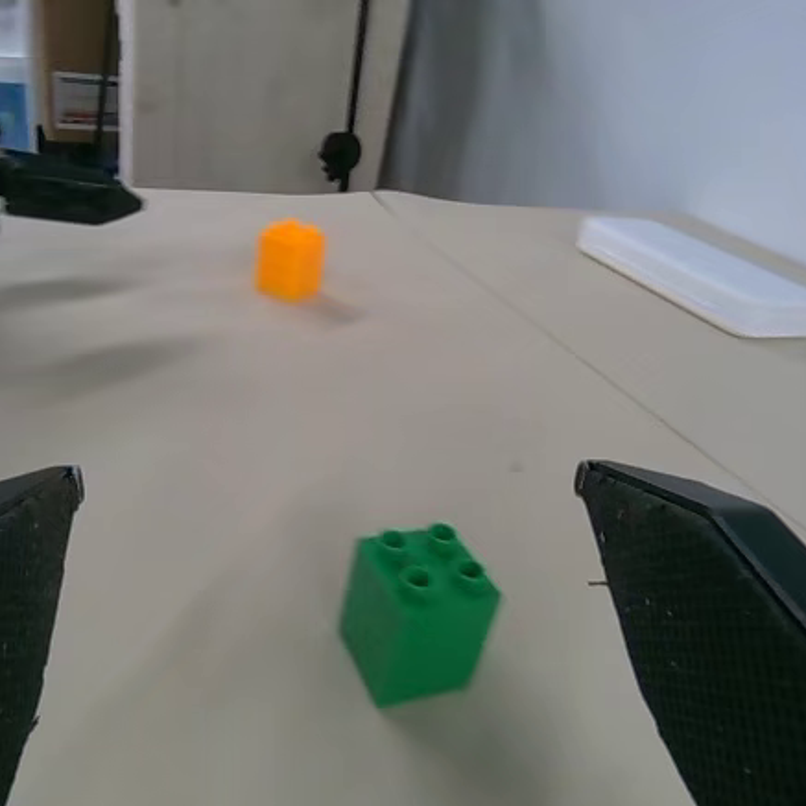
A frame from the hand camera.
Operator: Would a leftward swipe starting at the green cube @ (423, 600), as seen by the camera, head toward the yellow-orange cube @ (292, 259)?
A: yes
B: no
Robot: A
Operator: If the yellow-orange cube @ (292, 259) were pushed directly away from the green cube @ (423, 600), would it move to the left or right in the image?
A: left
B: right
Robot: A
Operator: First claim: the green cube @ (423, 600) is nearer the camera than the yellow-orange cube @ (292, 259). Second claim: the yellow-orange cube @ (292, 259) is nearer the camera than the green cube @ (423, 600). Which is false, the second claim or the first claim?
A: the second claim
B: the first claim
Robot: A
Operator: If rows were numbered upward starting from the bottom edge, which of the green cube @ (423, 600) or the yellow-orange cube @ (292, 259) would be in a higher-numbered row?
A: the green cube
B: the yellow-orange cube
Robot: B
Operator: A gripper starting at the camera moves straight at a fixed speed. Which of the green cube @ (423, 600) or the yellow-orange cube @ (292, 259) takes less time to reach?
A: the yellow-orange cube
B: the green cube
Robot: B
